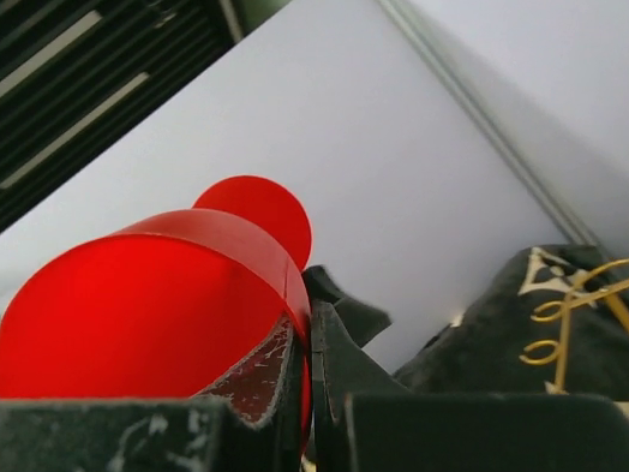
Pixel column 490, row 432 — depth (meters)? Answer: 0.032
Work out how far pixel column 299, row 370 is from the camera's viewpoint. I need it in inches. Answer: 3.5
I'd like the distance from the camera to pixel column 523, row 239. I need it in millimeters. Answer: 889
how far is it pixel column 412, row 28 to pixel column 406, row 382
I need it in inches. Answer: 25.5
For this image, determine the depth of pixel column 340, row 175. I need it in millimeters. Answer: 894
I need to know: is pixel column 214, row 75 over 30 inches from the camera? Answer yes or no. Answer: yes
